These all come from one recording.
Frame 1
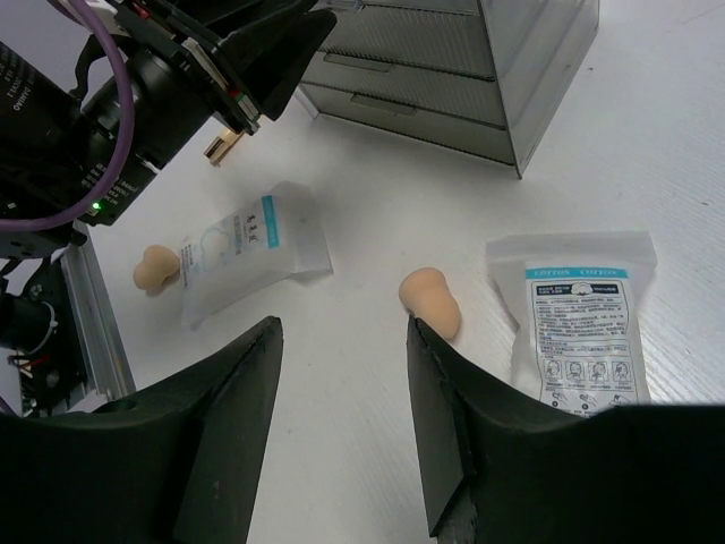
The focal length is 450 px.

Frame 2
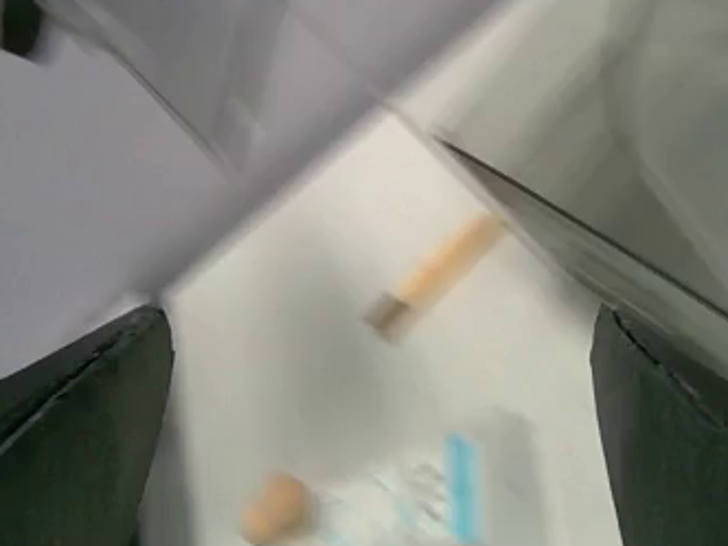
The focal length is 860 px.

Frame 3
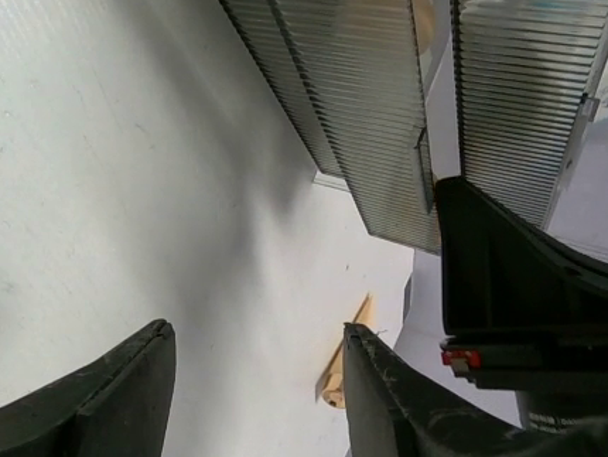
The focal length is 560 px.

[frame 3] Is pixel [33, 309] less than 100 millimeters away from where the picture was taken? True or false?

false

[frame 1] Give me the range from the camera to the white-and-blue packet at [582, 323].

268 millimeters

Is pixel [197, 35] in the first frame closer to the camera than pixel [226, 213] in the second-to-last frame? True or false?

true

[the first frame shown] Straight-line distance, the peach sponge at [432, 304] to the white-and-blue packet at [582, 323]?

103 millimeters

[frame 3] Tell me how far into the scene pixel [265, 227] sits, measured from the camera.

361 millimeters

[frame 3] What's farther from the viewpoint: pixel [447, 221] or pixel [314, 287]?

pixel [314, 287]

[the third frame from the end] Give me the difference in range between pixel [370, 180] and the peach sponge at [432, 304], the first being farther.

105 millimeters

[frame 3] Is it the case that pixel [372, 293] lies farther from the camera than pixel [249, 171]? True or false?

true

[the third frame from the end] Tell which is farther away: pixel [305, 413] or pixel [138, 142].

pixel [305, 413]

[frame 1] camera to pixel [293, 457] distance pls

363 millimeters

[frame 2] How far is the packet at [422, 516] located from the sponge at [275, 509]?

139 millimeters

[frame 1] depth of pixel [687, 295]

289 millimeters

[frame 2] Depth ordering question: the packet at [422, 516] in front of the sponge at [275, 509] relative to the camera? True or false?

true

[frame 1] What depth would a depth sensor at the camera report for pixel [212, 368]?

98 millimeters

